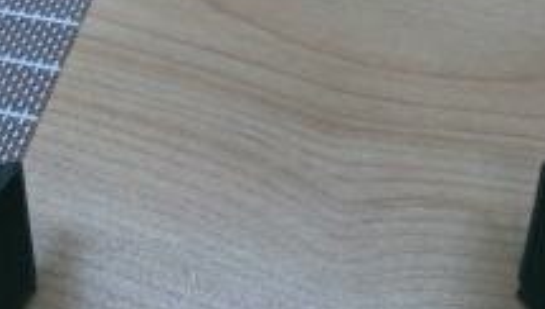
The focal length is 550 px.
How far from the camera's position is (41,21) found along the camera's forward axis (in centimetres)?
12.2

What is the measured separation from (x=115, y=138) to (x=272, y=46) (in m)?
0.040

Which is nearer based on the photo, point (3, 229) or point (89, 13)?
point (3, 229)

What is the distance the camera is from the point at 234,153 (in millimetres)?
110

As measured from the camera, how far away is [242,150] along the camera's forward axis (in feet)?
0.364

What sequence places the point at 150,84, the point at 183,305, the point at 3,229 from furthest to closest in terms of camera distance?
the point at 150,84
the point at 183,305
the point at 3,229

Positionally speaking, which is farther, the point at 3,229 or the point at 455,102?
the point at 455,102

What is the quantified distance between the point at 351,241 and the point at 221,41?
0.052 metres

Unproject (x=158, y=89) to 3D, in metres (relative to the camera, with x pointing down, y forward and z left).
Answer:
(-0.014, 0.116, 0.024)

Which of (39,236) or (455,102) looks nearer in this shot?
(39,236)

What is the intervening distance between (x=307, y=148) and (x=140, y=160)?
34 mm

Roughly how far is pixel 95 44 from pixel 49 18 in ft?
0.044

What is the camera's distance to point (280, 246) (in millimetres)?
102

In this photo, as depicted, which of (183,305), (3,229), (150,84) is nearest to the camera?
(3,229)

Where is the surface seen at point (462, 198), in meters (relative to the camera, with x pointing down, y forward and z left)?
(0.009, 0.110, -0.037)

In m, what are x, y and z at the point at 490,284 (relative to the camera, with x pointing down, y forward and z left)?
(0.024, 0.102, -0.039)

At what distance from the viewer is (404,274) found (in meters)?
0.102

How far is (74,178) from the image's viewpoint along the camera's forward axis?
0.105 meters

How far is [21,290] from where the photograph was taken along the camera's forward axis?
89 mm

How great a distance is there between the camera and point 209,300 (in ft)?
0.318

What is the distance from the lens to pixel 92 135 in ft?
0.361

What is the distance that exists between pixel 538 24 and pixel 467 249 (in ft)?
0.198
